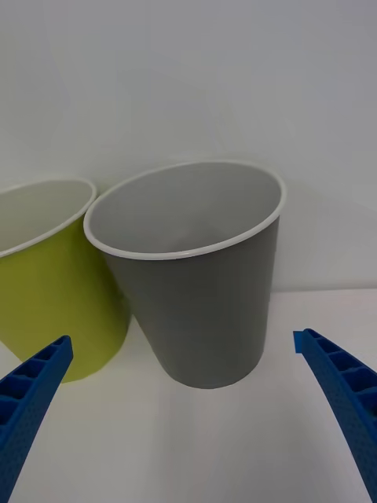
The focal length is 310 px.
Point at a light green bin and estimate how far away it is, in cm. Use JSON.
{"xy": [55, 299], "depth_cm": 34.0}
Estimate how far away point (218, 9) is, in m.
0.301
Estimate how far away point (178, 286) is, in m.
0.264
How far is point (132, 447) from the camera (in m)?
0.345
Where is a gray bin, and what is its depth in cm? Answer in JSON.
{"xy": [204, 314], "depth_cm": 29.7}
